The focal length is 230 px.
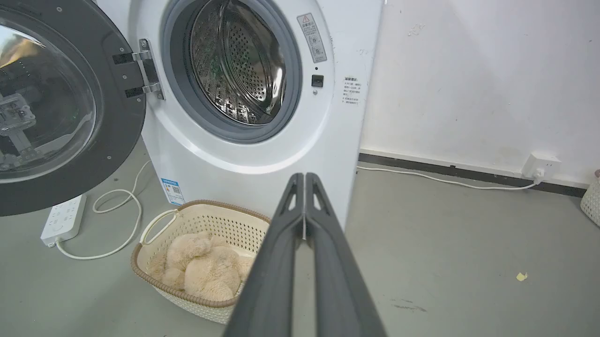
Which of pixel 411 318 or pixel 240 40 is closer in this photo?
pixel 411 318

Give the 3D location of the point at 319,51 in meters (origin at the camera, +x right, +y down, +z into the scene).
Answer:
(0.036, -0.207, 0.413)

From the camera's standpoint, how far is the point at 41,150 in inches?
16.04

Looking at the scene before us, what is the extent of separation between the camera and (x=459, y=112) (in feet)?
2.82

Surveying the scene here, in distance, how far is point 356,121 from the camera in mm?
438

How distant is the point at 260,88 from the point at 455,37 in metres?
0.69

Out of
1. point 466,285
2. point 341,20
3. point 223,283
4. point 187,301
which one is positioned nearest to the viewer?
point 341,20

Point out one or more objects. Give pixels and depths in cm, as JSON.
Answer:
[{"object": "wall socket", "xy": [541, 166], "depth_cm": 82.8}, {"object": "door", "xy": [61, 107], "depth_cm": 40.7}, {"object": "white power strip", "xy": [63, 219], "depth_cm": 74.6}]

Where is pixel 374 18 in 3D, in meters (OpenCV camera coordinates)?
(0.114, -0.226, 0.347)

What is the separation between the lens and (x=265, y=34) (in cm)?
74.1

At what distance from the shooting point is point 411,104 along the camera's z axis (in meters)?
0.90

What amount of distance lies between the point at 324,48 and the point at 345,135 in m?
0.16

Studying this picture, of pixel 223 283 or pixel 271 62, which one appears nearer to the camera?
pixel 223 283

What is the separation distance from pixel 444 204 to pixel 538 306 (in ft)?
1.26

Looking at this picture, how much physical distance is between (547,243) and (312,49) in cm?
93.3

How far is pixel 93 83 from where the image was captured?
0.43 meters

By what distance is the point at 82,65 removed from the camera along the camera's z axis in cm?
40.7

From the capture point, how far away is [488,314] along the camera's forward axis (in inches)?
20.89
